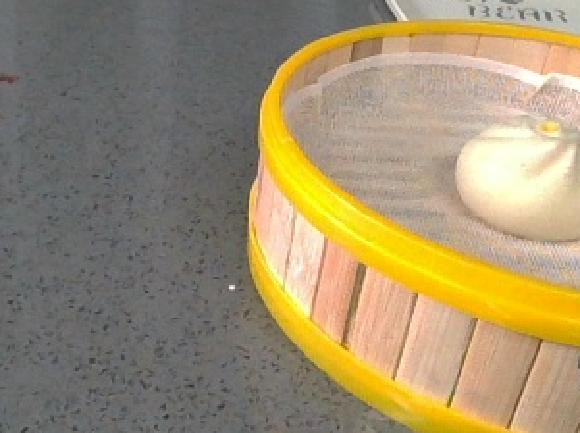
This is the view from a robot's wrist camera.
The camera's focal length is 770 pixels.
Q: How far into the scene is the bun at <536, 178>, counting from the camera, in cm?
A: About 29.8 cm
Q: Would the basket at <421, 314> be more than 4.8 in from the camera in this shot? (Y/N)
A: Y
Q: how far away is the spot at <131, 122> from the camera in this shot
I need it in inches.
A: About 16.1 in
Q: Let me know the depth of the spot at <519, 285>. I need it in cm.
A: About 22.1 cm
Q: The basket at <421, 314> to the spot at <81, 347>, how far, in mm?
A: About 118 mm
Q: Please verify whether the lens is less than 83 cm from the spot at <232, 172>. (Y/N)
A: Y
